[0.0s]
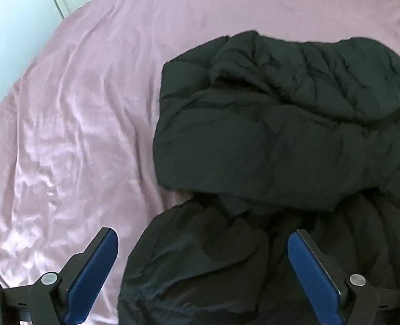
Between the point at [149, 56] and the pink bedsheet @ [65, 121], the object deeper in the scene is the point at [149, 56].
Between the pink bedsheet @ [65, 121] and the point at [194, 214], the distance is 36.3 cm.
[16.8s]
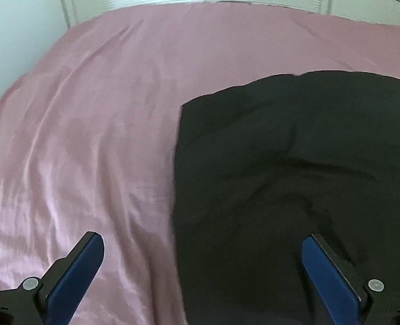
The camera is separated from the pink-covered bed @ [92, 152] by 30.5 cm.
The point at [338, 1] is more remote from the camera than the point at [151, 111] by 49.8 cm.
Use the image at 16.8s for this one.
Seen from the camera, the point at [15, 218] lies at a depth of 22.7 cm.
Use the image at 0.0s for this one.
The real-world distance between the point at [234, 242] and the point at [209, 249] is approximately 2.8 cm.
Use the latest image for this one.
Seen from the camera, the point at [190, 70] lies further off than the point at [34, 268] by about 26.4 cm.
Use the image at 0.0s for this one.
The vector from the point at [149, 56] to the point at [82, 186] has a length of 35.9 cm.
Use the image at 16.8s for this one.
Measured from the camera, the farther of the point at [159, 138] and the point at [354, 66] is the point at [354, 66].
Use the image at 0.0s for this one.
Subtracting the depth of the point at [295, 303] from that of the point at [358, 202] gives 5.3 cm.
